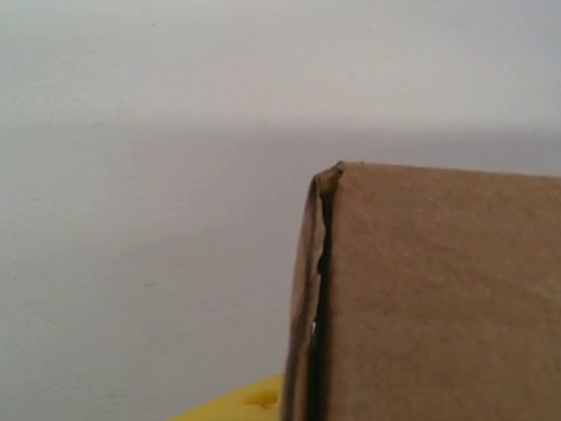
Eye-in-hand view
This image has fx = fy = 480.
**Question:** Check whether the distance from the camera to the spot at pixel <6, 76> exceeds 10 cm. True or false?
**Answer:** True

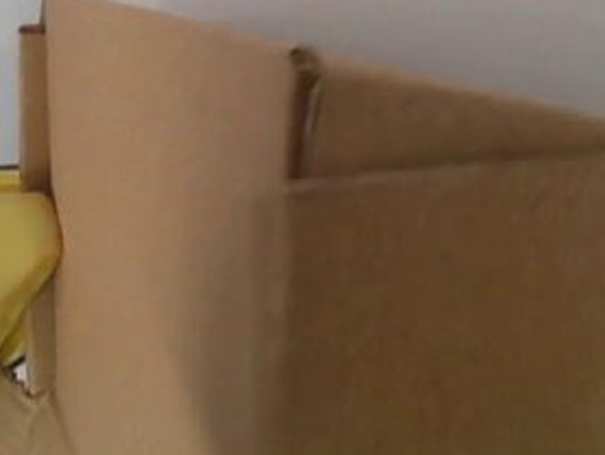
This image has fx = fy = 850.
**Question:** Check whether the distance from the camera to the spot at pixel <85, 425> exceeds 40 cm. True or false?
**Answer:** False

